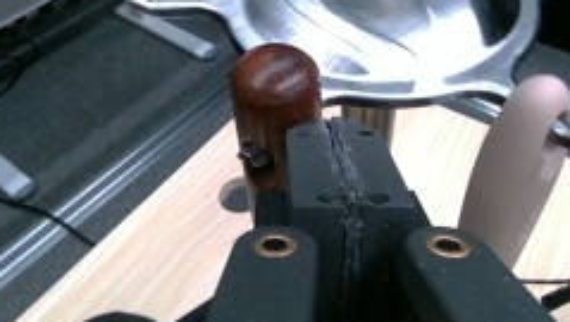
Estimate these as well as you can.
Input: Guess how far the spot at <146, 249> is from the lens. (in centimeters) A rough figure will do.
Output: around 55 centimeters
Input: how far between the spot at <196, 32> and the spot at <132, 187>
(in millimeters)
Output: around 704 millimeters
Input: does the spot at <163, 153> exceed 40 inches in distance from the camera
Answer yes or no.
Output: yes
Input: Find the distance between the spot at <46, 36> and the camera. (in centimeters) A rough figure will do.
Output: around 192 centimeters
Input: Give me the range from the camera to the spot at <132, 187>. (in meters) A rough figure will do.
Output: around 1.45 meters
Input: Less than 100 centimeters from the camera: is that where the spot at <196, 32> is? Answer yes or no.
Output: no
